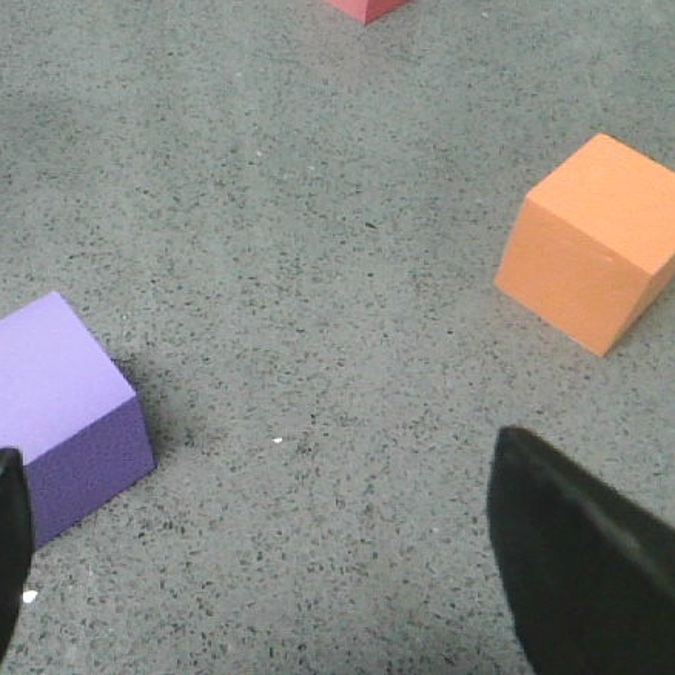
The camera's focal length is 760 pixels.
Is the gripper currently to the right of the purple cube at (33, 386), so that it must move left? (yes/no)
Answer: Yes
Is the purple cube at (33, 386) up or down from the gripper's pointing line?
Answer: Down
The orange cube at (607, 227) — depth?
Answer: 315 mm
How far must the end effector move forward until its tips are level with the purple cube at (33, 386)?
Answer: 143 mm
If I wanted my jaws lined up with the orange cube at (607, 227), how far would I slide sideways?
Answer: Right 142 mm
